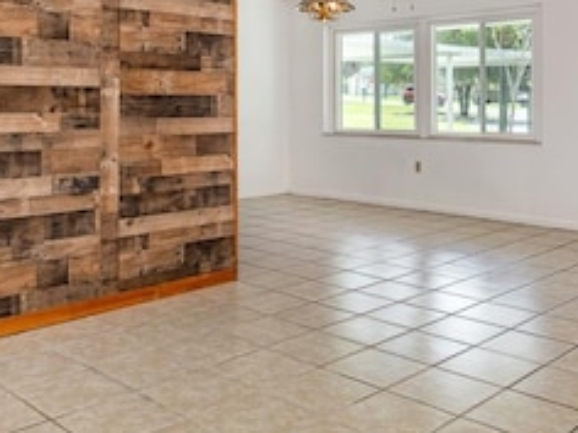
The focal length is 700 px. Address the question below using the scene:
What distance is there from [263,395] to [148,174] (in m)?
1.73

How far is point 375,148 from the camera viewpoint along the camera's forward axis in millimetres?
8246

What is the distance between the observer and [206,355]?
3.48 metres

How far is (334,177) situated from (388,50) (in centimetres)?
172

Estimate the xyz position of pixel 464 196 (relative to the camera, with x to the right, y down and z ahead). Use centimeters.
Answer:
(185, -24, 743)

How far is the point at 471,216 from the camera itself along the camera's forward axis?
7.33 m

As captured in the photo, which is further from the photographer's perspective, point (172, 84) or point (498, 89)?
point (498, 89)

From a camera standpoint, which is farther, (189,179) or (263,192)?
(263,192)

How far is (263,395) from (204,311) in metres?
1.20

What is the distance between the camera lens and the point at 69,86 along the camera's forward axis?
12.6 feet

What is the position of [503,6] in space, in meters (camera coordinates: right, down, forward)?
(2.16, -2.13, 6.80)

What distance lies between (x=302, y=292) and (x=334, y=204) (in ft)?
12.5

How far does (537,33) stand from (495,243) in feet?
7.11

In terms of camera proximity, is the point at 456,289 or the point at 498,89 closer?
the point at 456,289

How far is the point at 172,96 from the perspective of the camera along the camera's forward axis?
4.32m

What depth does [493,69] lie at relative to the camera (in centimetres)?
710

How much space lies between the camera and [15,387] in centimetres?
314

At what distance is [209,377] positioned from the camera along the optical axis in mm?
3218

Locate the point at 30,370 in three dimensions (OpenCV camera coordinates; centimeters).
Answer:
(-115, 66, 332)

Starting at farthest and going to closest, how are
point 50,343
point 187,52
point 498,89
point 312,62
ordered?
point 312,62, point 498,89, point 187,52, point 50,343

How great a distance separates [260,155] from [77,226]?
5.14 m

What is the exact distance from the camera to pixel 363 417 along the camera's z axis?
284 cm

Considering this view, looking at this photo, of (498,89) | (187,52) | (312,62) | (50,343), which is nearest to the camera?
(50,343)
